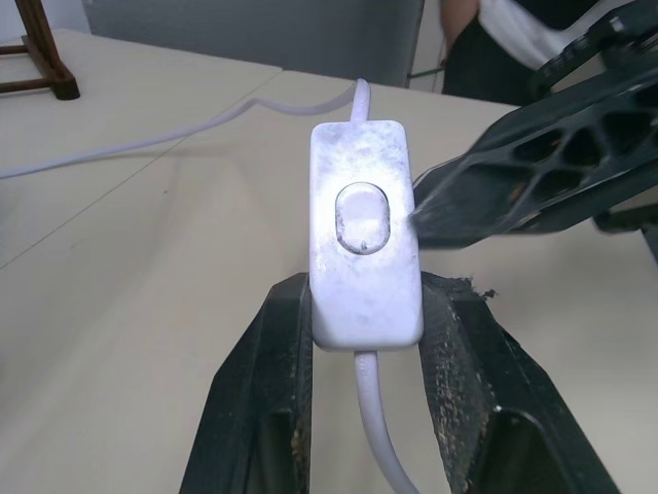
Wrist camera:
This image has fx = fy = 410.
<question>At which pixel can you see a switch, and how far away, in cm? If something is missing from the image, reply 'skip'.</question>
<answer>(366,232), 9.3 centimeters</answer>
